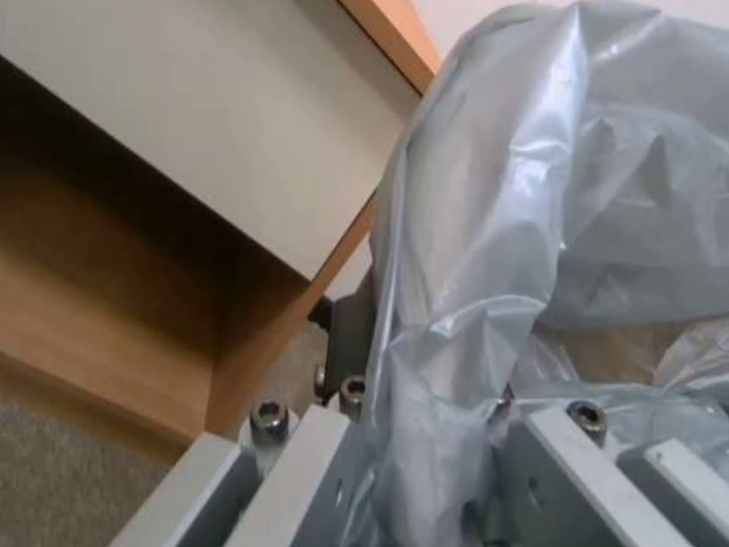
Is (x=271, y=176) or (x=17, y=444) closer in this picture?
(x=271, y=176)

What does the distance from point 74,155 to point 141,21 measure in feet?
1.314

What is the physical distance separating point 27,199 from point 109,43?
328 millimetres

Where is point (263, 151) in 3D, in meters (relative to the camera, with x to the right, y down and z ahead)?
(-0.069, -0.062, 0.296)

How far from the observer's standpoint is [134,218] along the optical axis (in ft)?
1.907

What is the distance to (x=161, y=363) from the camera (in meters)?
0.499

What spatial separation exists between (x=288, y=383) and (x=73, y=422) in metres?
0.344

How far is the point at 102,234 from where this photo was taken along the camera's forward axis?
0.533 meters

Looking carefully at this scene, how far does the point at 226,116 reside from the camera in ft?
0.925

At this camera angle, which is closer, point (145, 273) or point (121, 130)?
point (121, 130)

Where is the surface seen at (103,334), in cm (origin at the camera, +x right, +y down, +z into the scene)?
(-28.5, 5.0, 46.9)

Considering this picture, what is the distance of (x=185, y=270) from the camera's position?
1.956ft

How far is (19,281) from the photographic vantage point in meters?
0.435

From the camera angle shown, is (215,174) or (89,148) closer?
(215,174)

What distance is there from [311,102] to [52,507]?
0.402 m

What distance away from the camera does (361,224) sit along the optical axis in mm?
338

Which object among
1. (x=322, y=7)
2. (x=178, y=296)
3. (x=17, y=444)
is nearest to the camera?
(x=322, y=7)

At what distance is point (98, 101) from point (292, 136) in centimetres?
12.1

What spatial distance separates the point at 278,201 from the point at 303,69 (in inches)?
3.02

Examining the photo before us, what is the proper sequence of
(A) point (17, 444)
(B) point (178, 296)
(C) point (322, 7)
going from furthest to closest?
1. (B) point (178, 296)
2. (A) point (17, 444)
3. (C) point (322, 7)

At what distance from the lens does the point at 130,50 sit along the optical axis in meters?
0.258

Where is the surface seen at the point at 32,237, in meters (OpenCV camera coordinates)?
(-0.362, -0.029, 0.469)

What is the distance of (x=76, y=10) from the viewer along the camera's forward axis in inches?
9.75
